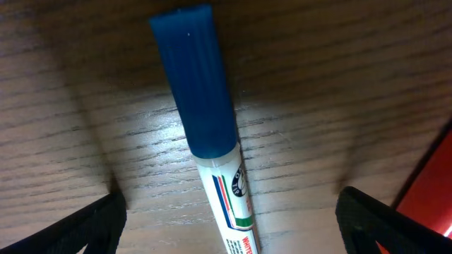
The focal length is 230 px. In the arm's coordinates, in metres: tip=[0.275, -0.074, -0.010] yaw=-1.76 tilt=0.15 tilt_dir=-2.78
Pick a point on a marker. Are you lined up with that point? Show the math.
Marker: pixel (182, 27)
Where the gripper would land: (223, 210)
Error right in the picture ≈ -0.011 m
Error up in the picture ≈ 0.071 m
Picture right, in the arm's axes = (cos(yaw), sin(yaw)) = (cos(-1.76), sin(-1.76)) = (-0.188, -0.982)
Picture up, in the arm's axes = (-sin(yaw), cos(yaw)) = (0.982, -0.188)
Move = error right × picture right + error up × picture up = -0.011 × (-0.188, -0.982) + 0.071 × (0.982, -0.188) = (0.072, -0.003) m
Goal = tip + move = (0.275, -0.074) + (0.072, -0.003) = (0.347, -0.077) m
Distance to move = √(0.072² + (-0.003)²) = 0.072 m
Lined up (within 0.02 m)? 0.072 ≥ 0.02, so no
